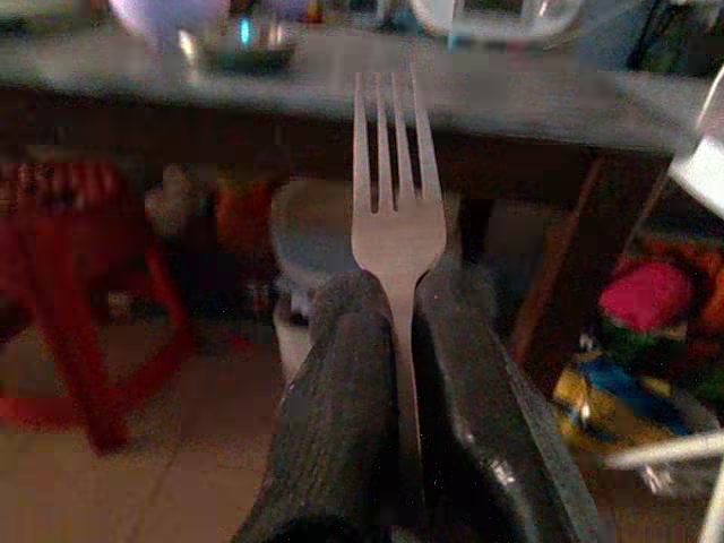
Depth of pixel (388, 200) from the viewer, in meters? Digits only.
=> 0.115
What distance is there between the fork at (395, 216) and pixel (75, 422), in meters? Digits only.
=> 0.909
Pixel (28, 23) to pixel (388, 200), how far, in meters? Digits only.
=> 0.648
Can you estimate how far pixel (575, 137) is from pixel (593, 186), in meters? Digits only.
=> 0.063
